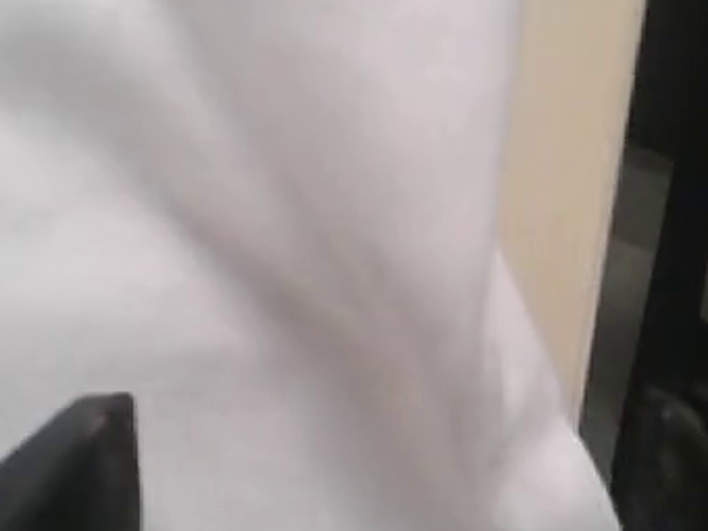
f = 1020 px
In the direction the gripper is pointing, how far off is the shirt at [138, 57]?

0.9 inches

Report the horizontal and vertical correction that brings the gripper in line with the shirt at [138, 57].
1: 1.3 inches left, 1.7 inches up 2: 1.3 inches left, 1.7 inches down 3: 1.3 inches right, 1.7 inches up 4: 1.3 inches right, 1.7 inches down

1: 1.3 inches left, 1.7 inches up

